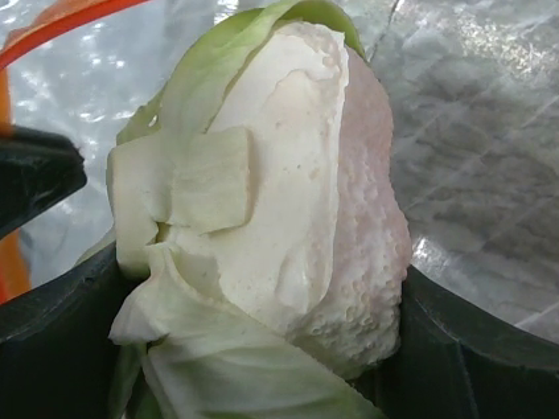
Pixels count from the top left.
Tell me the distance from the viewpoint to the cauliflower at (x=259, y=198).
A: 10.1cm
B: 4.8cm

A: 10.1cm

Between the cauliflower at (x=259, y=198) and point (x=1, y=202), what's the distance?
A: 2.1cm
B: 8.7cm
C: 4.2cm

B: 8.7cm

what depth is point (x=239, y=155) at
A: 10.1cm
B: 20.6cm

A: 10.1cm

